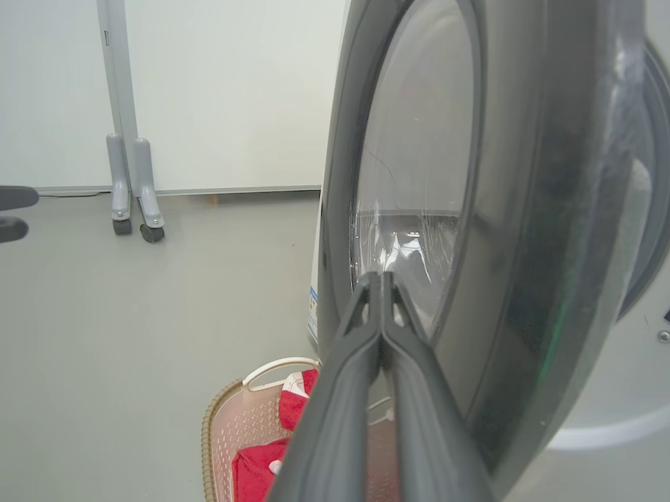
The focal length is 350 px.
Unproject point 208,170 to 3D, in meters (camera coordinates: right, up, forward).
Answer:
(-0.375, 0.239, 1.059)

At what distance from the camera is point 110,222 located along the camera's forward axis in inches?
39.41

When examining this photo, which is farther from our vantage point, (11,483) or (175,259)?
(175,259)

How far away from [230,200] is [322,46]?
560 millimetres

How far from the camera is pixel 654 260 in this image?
0.183m

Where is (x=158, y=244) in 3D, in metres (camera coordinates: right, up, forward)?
(-0.457, 0.017, 0.939)

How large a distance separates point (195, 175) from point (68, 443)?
74.4 cm

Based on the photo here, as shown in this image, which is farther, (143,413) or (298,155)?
(298,155)

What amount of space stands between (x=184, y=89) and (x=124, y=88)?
0.466 ft

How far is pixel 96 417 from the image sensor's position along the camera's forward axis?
0.531m

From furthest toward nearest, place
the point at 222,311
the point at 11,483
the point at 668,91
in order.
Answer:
the point at 222,311 → the point at 11,483 → the point at 668,91

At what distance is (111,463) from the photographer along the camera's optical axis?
478 millimetres

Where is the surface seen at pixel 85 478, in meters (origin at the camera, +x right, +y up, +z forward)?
(-0.320, -0.293, 0.458)

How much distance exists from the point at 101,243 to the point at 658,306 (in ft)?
3.509

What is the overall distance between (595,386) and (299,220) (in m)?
0.975

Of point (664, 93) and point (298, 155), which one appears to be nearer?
point (664, 93)

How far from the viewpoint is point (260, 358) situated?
662 millimetres

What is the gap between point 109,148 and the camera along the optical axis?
964 millimetres

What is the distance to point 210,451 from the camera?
385 mm

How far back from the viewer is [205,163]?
104.7 centimetres

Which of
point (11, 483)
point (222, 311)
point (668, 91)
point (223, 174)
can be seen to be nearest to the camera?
point (668, 91)

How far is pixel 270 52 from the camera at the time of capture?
0.960 metres

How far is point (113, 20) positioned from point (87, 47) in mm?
97
